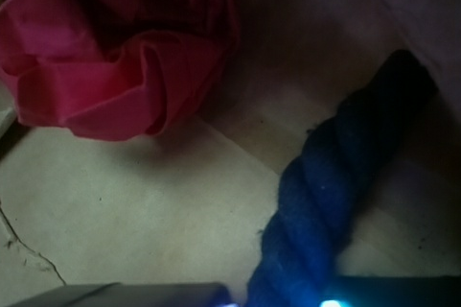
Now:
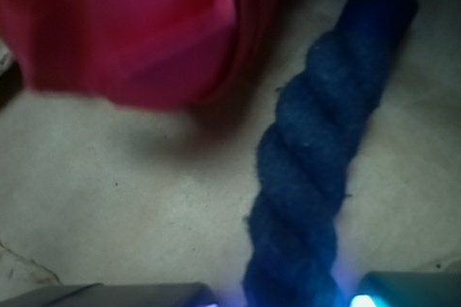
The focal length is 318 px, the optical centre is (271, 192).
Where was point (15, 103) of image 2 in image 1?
[34, 132]
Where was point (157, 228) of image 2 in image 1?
[126, 235]
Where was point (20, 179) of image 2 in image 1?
[34, 192]
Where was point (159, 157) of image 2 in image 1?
[131, 180]
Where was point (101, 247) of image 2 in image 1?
[86, 246]
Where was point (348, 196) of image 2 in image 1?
moved
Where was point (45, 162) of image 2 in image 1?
[52, 180]
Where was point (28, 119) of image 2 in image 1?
[42, 146]
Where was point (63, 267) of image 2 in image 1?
[60, 260]
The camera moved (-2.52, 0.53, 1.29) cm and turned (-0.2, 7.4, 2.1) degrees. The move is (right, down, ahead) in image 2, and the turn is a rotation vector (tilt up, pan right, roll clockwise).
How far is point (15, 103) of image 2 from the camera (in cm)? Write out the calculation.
In image 1: (34, 132)
Lens distortion: too large to triangulate
Estimated depth ≈ 7.0 cm
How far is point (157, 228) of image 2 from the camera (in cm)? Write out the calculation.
In image 1: (126, 235)
Lens distortion: small
Corrected for the turn = (126, 235) rotated by (0.2, -7.4, -2.1) degrees = (75, 243)
Shift in x = 75 - 157 = -82 px
Pixels from centre = 75 - 271 = -196 px
Depth = (focal length · move right - pixels from centre · move ahead) / shift = (318 · (-2.52) - (-196) · 1.29) / (-82) = (-801.36 - (-252.84)) / (-82) = -548.52 / (-82) = 6.7 cm
